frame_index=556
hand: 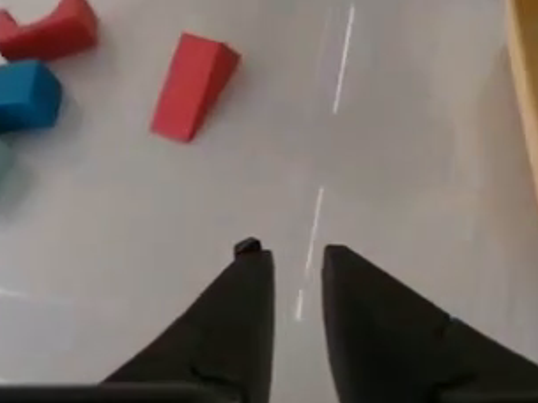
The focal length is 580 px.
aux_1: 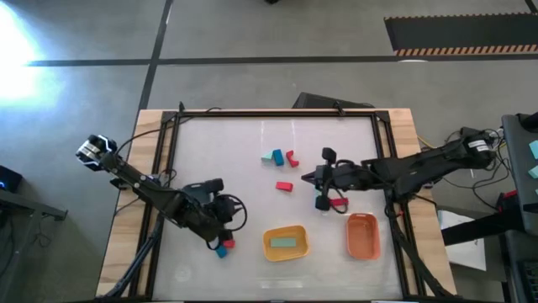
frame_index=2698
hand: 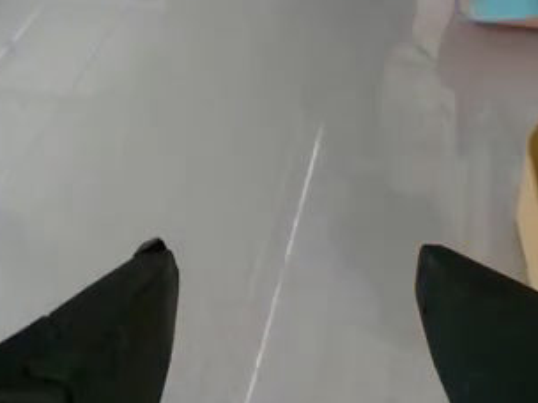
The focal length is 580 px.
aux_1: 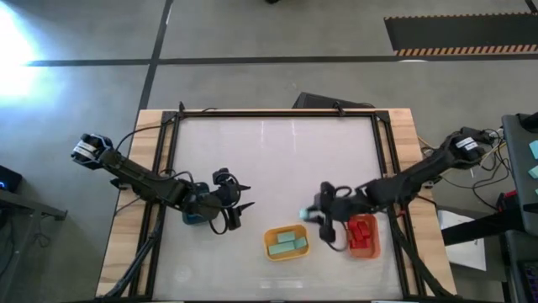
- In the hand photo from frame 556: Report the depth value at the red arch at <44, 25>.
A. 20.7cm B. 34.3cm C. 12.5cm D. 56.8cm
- B
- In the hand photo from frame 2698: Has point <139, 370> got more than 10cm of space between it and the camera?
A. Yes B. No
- B
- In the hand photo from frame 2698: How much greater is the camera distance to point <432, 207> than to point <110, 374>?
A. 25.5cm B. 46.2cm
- A
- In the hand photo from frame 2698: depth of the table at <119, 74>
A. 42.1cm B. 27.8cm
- A
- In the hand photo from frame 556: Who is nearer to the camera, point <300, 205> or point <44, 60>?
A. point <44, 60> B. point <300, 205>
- B
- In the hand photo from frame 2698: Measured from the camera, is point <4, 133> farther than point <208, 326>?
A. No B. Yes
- B
